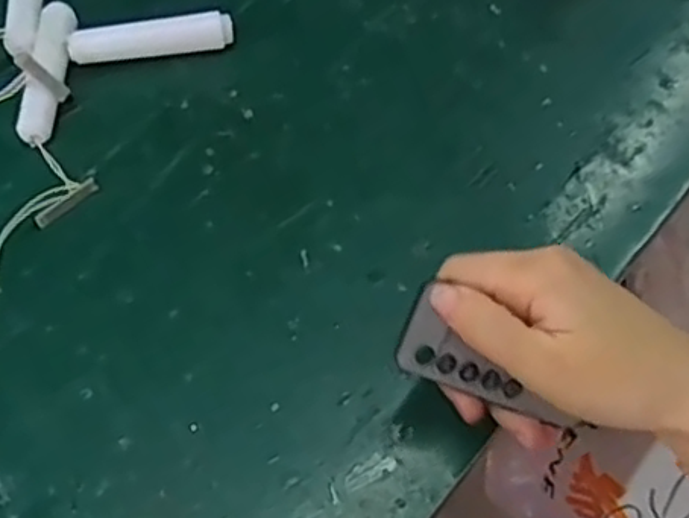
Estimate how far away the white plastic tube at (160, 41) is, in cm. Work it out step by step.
Edges: (66, 48), (233, 28)
Physical size ≈ 9.4 cm
Size in pixels = √((233 − 66)² + (48 − 28)²) = 168 px
Focal length ≈ 860 px
Distance from the camera = focal length × physical size / size in pixels = 860 × 9.4 / 168 = 48.1 cm
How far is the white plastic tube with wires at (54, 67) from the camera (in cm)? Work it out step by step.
Edges: (61, 2), (33, 147)
Physical size ≈ 8.1 cm
Size in pixels = √((61 − 33)² + (147 − 2)²) = 148 px
Distance from the camera = focal length × physical size / size in pixels = 860 × 8.1 / 148 = 47.1 cm
